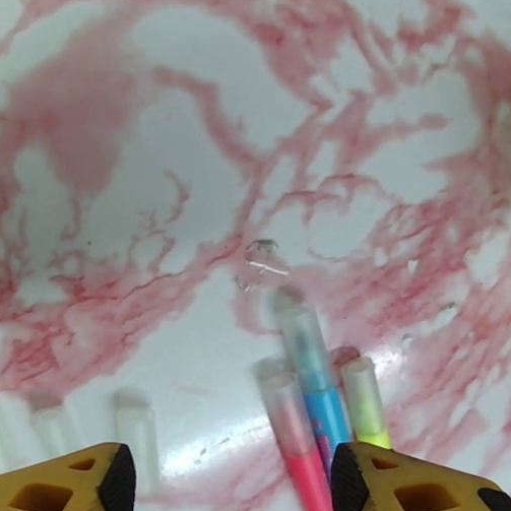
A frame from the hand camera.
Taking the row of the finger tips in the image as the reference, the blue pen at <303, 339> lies above it.
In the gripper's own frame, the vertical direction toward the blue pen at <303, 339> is down.
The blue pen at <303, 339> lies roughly 83 mm from the fingertips.
